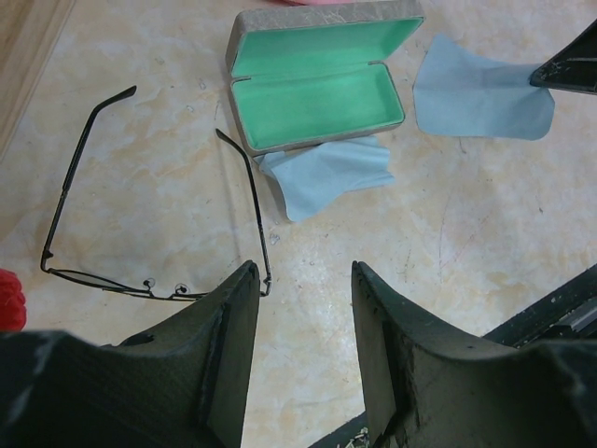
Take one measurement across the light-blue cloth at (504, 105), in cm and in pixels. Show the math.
Real size ≈ 14.3 cm
Endpoints: (417, 78), (552, 120)
Apparent size = √((552 − 417)² + (120 − 78)²) = 141 px
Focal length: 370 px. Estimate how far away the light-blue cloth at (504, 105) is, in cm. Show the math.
Depth = focal length × real size ÷ apparent size = 370 × 14.3 ÷ 141 = 37.5 cm
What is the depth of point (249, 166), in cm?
28.2
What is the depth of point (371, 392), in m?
0.108
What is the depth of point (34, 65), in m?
0.261
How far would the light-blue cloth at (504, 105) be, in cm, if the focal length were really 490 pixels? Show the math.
Depth = focal length × real size ÷ apparent size = 490 × 14.3 ÷ 141 = 49.7 cm
